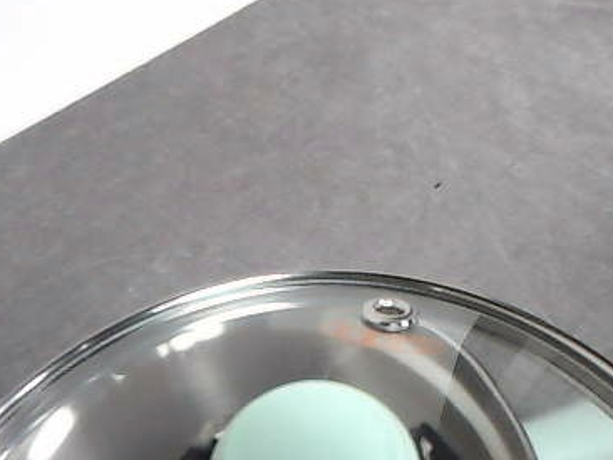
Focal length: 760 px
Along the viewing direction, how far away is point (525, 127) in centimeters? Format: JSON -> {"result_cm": 55.6}
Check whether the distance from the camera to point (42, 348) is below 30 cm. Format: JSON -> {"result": false}
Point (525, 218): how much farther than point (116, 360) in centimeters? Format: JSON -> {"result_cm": 30.6}
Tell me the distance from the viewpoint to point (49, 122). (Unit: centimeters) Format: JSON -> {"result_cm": 59.4}
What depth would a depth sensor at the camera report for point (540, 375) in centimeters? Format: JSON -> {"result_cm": 17.3}
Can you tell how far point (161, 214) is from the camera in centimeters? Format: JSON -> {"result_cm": 50.7}
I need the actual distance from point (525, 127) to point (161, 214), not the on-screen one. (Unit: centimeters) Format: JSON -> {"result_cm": 26.7}
